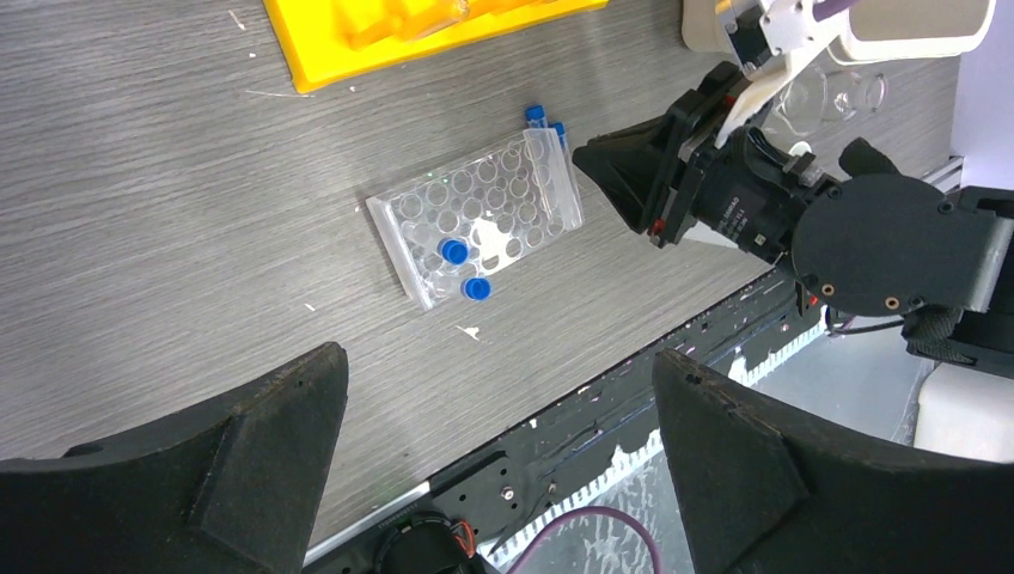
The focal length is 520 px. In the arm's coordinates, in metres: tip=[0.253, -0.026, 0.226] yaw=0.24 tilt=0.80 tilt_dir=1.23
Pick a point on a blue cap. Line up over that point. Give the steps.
Blue cap: at (476, 289)
Going straight down, the gripper lands at: (337, 250)
Offset right in the picture ~ 0.059 m
Offset up in the picture ~ -0.016 m
Picture right, in the arm's axes = (cos(yaw), sin(yaw)) = (cos(0.24), sin(0.24)) = (0.971, 0.238)
Picture up, in the arm's axes = (-sin(yaw), cos(yaw)) = (-0.238, 0.971)
Move = offset right * picture right + offset up * picture up = 0.059 * (0.971, 0.238) + (-0.016) * (-0.238, 0.971) = (0.061, -0.001) m
Target = tip + move = (0.253, -0.026) + (0.061, -0.001) = (0.314, -0.027) m
Length of the move = sqrt(0.061**2 + (-0.001)**2) = 0.061 m
Lined up already (within 0.02 m)? 0.061 >= 0.02, so no
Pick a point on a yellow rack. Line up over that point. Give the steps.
Yellow rack: at (343, 36)
Going straight down, the gripper lands at: (337, 250)
Offset right in the picture ~ 0.008 m
Offset up in the picture ~ 0.124 m
Picture right, in the arm's axes = (cos(yaw), sin(yaw)) = (cos(0.24), sin(0.24)) = (0.971, 0.238)
Picture up, in the arm's axes = (-sin(yaw), cos(yaw)) = (-0.238, 0.971)
Move = offset right * picture right + offset up * picture up = 0.008 * (0.971, 0.238) + 0.124 * (-0.238, 0.971) = (-0.022, 0.122) m
Target = tip + move = (0.253, -0.026) + (-0.022, 0.122) = (0.231, 0.096) m
Length of the move = sqrt((-0.022)**2 + 0.122**2) = 0.124 m
Lined up already (within 0.02 m)? 0.124 >= 0.02, so no
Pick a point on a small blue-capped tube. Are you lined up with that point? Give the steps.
Small blue-capped tube: at (537, 120)
Going straight down, the gripper lands at: (337, 250)
Offset right in the picture ~ 0.143 m
Offset up in the picture ~ 0.085 m
Picture right, in the arm's axes = (cos(yaw), sin(yaw)) = (cos(0.24), sin(0.24)) = (0.971, 0.238)
Picture up, in the arm's axes = (-sin(yaw), cos(yaw)) = (-0.238, 0.971)
Move = offset right * picture right + offset up * picture up = 0.143 * (0.971, 0.238) + 0.085 * (-0.238, 0.971) = (0.119, 0.117) m
Target = tip + move = (0.253, -0.026) + (0.119, 0.117) = (0.372, 0.091) m
Length of the move = sqrt(0.119**2 + 0.117**2) = 0.167 m
Lined up (within 0.02 m)? 0.167 >= 0.02, so no
